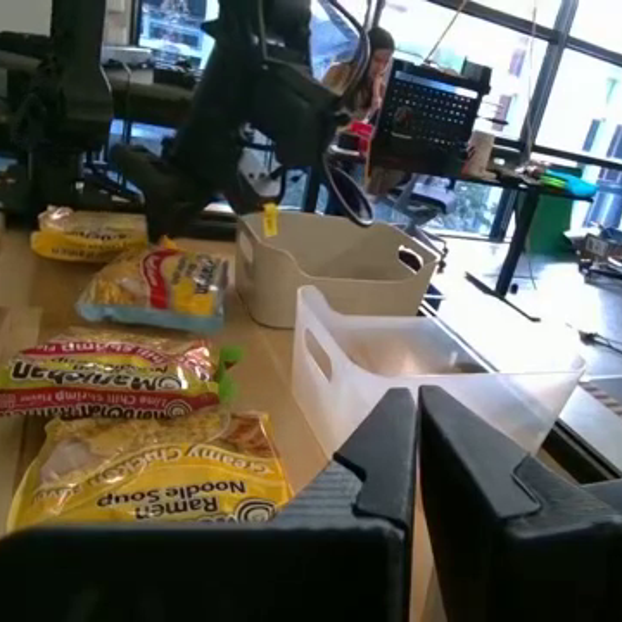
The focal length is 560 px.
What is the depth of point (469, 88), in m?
2.38
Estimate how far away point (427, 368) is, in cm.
51.9
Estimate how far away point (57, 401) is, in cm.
31.5
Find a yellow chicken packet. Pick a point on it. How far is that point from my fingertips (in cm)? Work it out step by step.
Where the fingertips would meet: at (421, 409), depth ≈ 10.9 cm
Yellow chicken packet: at (187, 467), depth ≈ 29.3 cm
Ahead = object depth - fingertip depth = 29.3 - 10.9 = 18.4 cm
Right of the fingertips ≈ -10.4 cm
Down from the fingertips ≈ 6.2 cm
Distance = √(ahead² + right² + down²) = √(18.4² + (-10.4)² + 6.2²) = 22.0 cm
